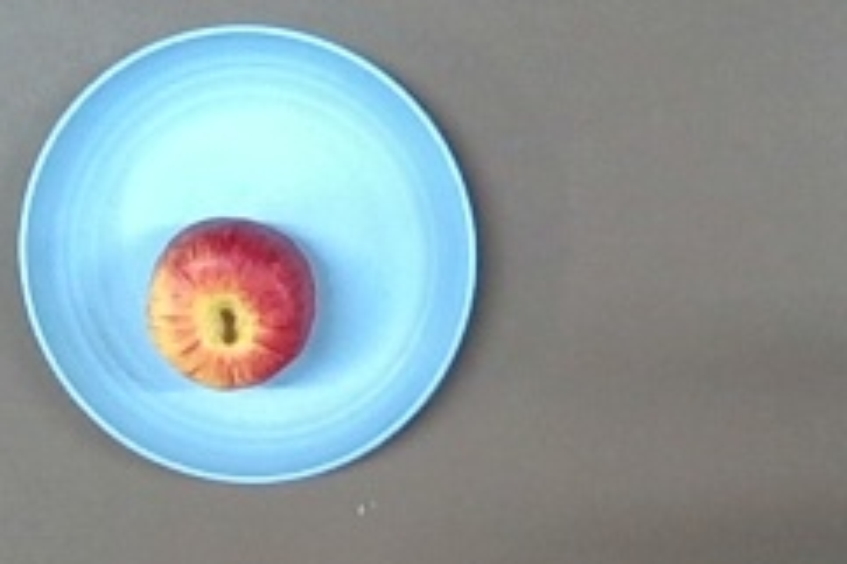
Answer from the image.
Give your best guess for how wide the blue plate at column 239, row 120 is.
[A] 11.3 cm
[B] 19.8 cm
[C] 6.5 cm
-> [B]
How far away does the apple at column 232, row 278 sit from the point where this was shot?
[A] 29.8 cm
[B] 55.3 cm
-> [B]
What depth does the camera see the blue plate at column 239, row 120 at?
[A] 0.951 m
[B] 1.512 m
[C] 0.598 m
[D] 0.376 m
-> [C]
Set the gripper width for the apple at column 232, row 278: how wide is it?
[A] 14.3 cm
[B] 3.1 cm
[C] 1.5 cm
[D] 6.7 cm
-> [D]
